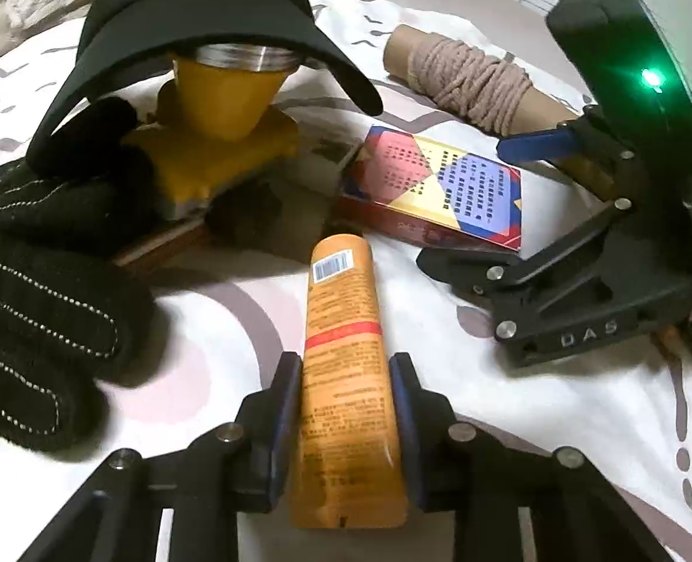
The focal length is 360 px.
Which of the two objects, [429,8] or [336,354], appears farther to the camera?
[429,8]

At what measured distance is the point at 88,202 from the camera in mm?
97

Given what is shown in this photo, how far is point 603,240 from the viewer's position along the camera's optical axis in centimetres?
11.6

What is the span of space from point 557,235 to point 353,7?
39.1cm

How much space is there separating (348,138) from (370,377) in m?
0.15

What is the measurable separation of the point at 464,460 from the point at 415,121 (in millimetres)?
219

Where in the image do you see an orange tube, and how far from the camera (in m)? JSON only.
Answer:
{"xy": [346, 317], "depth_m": 0.117}

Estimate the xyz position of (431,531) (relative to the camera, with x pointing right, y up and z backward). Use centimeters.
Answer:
(2.8, -8.3, -9.6)

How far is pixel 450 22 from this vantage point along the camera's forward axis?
0.35 m

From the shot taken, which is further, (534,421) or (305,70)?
(305,70)

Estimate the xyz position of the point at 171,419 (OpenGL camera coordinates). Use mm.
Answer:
(-59, -47, -106)

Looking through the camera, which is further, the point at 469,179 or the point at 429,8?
the point at 429,8

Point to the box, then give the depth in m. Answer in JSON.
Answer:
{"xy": [440, 193], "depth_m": 0.167}

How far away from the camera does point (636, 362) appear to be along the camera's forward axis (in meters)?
0.14

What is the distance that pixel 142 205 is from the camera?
112mm

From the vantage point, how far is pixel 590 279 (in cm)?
10.9

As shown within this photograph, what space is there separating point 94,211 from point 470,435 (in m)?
0.13

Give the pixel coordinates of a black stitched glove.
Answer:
(10, 281)

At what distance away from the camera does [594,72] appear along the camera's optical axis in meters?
0.07

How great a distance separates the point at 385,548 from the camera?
0.302 ft
